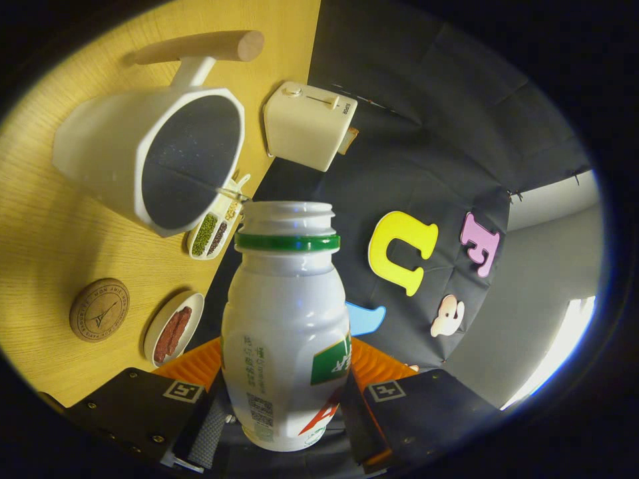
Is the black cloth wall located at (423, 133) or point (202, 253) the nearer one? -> Point (202, 253) is nearer.
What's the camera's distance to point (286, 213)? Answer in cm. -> The depth is 7.4cm.
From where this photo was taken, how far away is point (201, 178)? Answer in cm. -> Somewhere near 11.3cm.
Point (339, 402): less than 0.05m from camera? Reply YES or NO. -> NO.
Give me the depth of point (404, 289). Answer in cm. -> Somewhere near 84.4cm.
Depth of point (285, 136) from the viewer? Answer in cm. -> Maybe 46.0cm.
